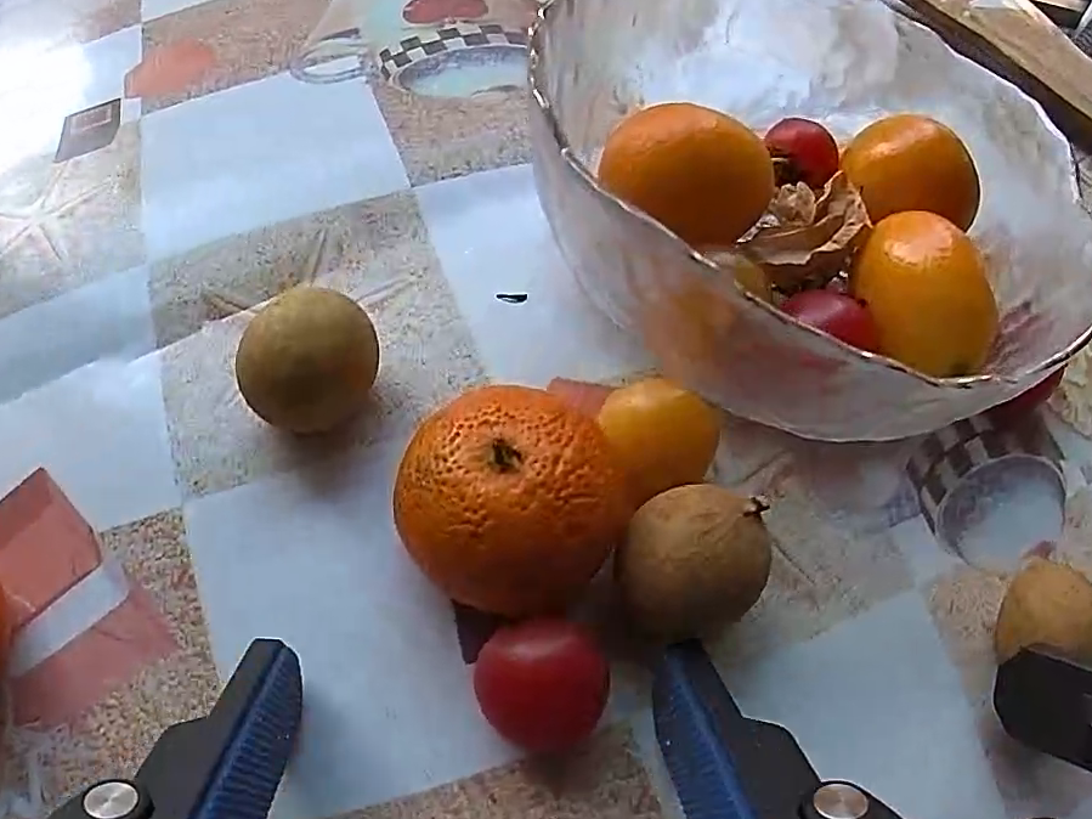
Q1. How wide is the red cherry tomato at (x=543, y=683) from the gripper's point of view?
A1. Approximately 21 mm.

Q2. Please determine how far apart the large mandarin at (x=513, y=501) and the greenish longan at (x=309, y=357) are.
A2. 46 mm

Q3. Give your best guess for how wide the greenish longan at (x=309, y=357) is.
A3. Maybe 26 mm.

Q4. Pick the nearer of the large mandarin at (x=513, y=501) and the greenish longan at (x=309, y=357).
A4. The large mandarin is closest.

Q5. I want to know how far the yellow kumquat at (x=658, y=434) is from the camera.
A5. 123 mm, roughly.

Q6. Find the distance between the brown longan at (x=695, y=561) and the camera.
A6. 109 mm.

